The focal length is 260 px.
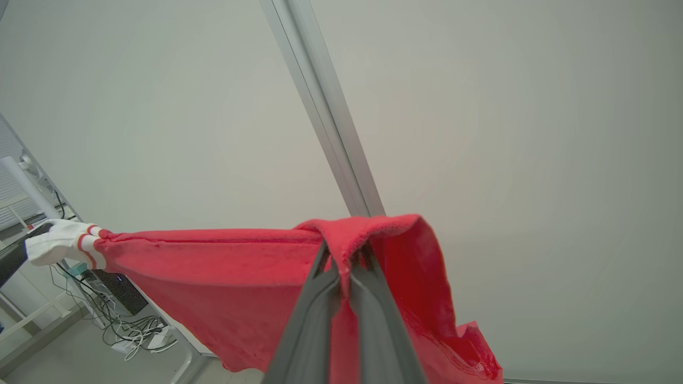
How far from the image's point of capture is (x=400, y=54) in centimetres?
31.3

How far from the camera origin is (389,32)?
1.011 feet

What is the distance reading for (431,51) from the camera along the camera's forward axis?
0.991 ft

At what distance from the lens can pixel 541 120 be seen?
0.977ft

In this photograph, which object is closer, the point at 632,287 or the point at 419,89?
the point at 419,89

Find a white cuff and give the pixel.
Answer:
[56,247]

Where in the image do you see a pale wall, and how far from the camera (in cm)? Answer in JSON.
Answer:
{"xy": [533, 134], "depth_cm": 30.7}

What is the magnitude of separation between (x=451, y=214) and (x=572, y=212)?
0.15m

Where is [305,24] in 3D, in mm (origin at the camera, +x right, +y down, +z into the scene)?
(-45, -244, 335)

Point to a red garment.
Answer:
(213,278)

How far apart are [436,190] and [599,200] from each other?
19.8 centimetres

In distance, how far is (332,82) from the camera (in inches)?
14.20

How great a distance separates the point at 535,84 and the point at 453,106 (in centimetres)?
8.8

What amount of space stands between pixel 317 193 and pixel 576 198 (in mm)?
366

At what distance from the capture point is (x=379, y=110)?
14.04 inches

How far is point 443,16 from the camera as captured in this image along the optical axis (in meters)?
0.28

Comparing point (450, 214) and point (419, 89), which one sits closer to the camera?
point (419, 89)

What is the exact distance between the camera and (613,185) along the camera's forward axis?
1.005 feet

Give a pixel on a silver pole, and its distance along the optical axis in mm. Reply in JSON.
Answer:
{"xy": [320, 107], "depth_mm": 380}

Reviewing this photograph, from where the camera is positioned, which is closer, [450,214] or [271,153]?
[450,214]

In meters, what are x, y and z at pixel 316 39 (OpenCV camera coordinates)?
(-0.032, -0.228, 0.341)
